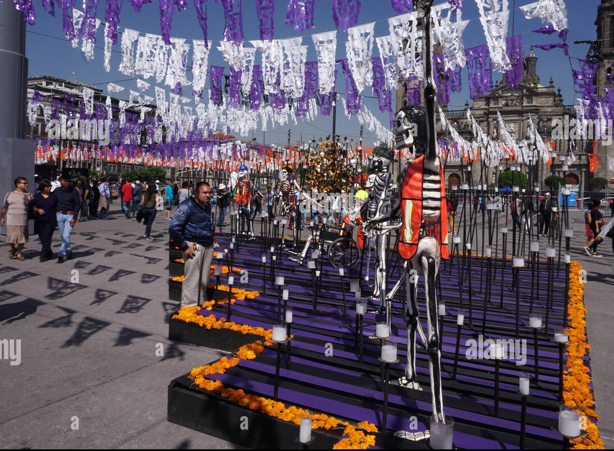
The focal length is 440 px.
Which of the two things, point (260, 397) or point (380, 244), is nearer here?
point (260, 397)

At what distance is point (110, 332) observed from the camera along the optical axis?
586 centimetres

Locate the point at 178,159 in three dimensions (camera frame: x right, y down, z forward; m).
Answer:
(-9.24, -4.78, 32.08)

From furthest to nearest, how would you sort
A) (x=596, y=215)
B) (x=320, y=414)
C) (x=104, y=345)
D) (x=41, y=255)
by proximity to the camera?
(x=596, y=215) > (x=41, y=255) > (x=104, y=345) > (x=320, y=414)

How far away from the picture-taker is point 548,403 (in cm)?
356

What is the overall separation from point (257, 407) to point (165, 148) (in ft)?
93.8

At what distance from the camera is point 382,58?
9.23 metres

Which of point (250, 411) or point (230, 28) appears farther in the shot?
point (230, 28)

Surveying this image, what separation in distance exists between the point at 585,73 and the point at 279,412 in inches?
581

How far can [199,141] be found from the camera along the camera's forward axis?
27.6 m

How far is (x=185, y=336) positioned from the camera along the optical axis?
5530mm

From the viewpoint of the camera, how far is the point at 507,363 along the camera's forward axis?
4.42 metres

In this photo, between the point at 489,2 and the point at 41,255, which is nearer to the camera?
the point at 489,2

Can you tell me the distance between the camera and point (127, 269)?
31.7ft

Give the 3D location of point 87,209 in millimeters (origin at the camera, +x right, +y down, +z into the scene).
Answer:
(-9680, -704, 19794)

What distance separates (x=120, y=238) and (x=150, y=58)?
20.6 ft

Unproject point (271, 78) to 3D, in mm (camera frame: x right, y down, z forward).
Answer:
(-843, -3513, 10479)

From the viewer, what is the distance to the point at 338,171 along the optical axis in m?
12.6

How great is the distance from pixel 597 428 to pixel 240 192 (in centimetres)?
1268

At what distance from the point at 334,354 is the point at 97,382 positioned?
235cm

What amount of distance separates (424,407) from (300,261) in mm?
6679

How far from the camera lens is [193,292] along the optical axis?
605 cm

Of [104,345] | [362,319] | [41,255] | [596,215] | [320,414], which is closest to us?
[320,414]
